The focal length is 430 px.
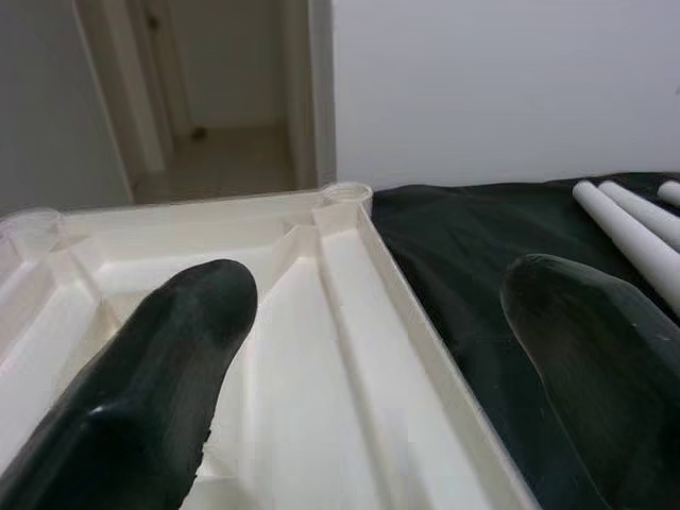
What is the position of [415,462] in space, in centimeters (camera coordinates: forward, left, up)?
(21.8, -3.7, -10.6)

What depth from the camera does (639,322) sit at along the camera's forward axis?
65 millimetres

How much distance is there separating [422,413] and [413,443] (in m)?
0.019

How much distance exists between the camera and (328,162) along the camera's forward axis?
630 millimetres

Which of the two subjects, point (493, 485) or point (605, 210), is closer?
point (493, 485)

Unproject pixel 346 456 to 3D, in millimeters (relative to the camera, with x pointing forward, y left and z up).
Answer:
(230, -2, -108)

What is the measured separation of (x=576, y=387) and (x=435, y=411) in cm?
18.1

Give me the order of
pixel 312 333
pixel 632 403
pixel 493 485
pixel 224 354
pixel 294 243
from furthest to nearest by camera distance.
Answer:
1. pixel 294 243
2. pixel 312 333
3. pixel 493 485
4. pixel 224 354
5. pixel 632 403

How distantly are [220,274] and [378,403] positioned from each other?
19.3cm

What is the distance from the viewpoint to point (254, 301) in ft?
0.328

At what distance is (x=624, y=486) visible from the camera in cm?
6.5

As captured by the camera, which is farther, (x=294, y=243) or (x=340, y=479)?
(x=294, y=243)

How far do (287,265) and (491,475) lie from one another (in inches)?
10.10

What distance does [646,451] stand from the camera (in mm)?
60

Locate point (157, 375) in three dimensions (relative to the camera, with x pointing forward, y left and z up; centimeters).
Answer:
(6.1, 2.6, -1.7)

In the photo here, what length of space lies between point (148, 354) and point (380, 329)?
0.262m

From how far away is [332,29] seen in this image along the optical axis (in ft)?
1.812

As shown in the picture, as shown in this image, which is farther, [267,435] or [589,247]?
[589,247]

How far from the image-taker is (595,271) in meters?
0.079

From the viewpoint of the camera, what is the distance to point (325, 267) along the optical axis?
40.0 centimetres

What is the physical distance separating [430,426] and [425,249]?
0.261 meters

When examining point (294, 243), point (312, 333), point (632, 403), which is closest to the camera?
point (632, 403)

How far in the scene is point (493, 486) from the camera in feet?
0.664
